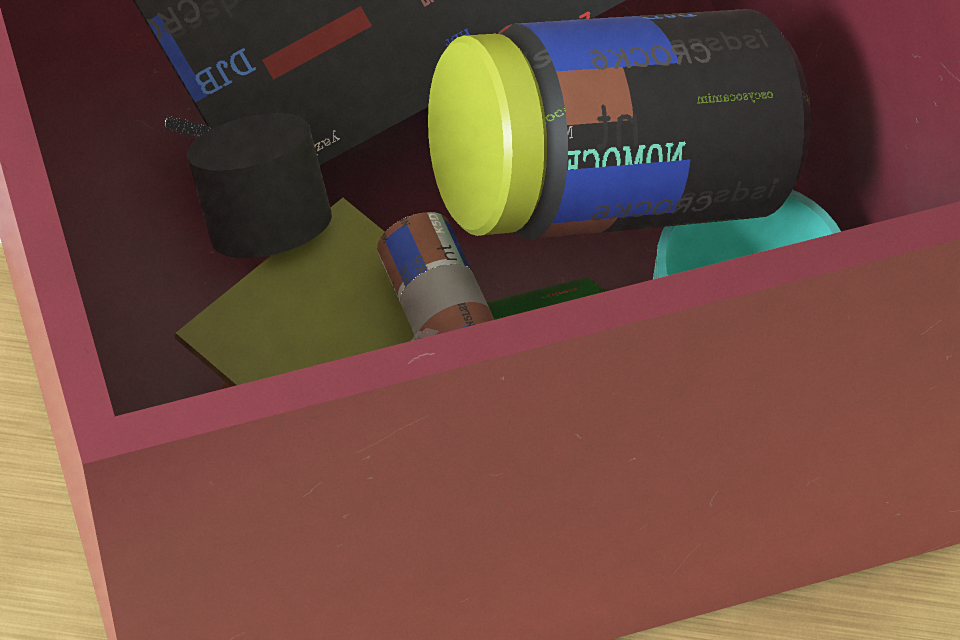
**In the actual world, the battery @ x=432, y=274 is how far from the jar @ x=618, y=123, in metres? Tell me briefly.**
distance from the battery @ x=432, y=274 to the jar @ x=618, y=123 is roughly 0.082 meters

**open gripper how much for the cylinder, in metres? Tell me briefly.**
The true width of the cylinder is 0.041 meters.

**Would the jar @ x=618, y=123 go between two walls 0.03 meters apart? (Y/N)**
N

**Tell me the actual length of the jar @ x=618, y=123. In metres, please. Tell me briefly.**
A ruler laid along the jar @ x=618, y=123 would read about 0.125 meters.

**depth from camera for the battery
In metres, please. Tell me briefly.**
The battery lies at roughly 0.975 meters from the camera.

